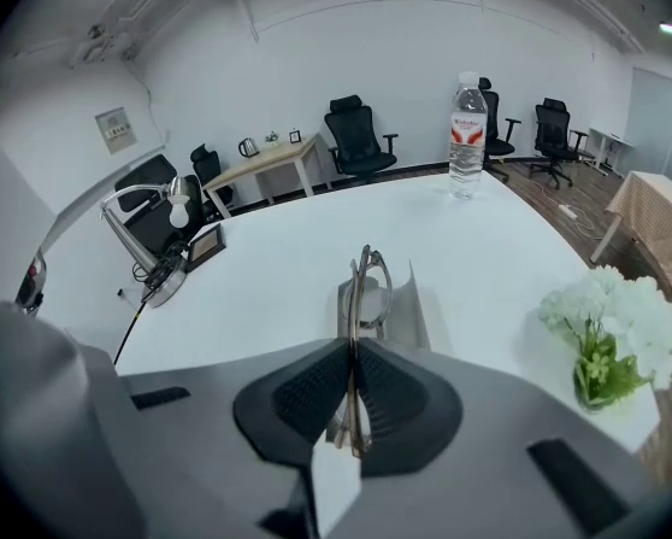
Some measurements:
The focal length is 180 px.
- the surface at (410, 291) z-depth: 20.8 cm.
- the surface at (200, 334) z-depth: 25.0 cm.
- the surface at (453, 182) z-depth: 27.9 cm.
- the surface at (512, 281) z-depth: 16.6 cm.
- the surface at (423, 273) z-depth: 21.8 cm.
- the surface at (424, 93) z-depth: 127.6 cm.
